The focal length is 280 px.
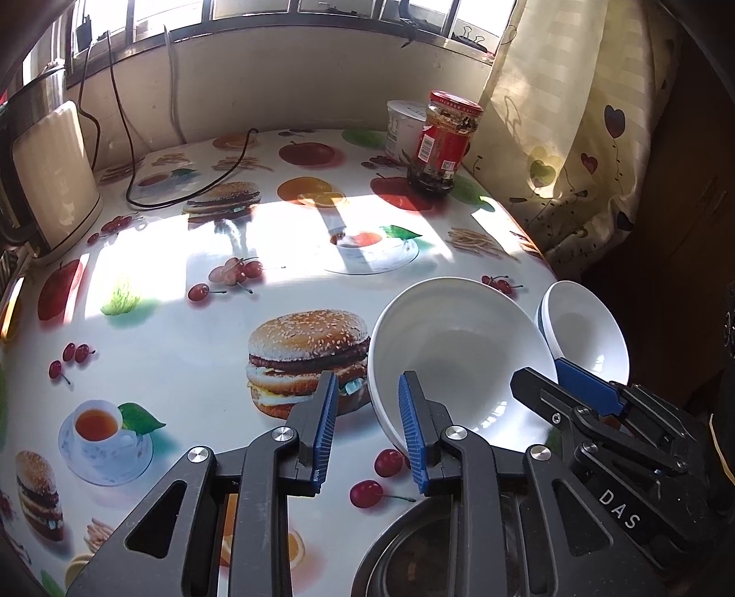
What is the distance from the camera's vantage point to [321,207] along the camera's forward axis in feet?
0.956

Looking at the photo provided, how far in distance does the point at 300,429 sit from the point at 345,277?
171mm

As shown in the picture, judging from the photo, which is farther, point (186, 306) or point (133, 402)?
point (186, 306)

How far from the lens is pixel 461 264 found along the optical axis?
277 millimetres

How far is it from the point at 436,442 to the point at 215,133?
1.769ft

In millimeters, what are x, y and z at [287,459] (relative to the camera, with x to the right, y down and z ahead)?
(-23, 44, 72)

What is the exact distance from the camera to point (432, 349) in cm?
16.5

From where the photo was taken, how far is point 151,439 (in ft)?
0.442

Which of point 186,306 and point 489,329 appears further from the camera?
point 186,306

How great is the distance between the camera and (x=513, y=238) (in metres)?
0.326

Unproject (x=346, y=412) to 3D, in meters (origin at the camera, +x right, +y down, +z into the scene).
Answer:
(-0.013, 0.068, 0.177)

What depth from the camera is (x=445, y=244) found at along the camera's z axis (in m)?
0.291

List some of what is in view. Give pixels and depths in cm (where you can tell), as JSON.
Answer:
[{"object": "counter", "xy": [193, 358], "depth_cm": 17.5}, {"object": "white bowl", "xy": [455, 354], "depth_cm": 16.9}, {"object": "white tub", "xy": [404, 124], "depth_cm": 32.6}, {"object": "round steel dish", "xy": [414, 551]}]

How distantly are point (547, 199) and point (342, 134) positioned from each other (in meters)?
0.393

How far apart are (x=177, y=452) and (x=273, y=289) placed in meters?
0.146

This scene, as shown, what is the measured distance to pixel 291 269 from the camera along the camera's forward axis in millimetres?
236

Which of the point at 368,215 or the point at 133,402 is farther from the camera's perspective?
the point at 368,215

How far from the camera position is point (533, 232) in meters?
0.454
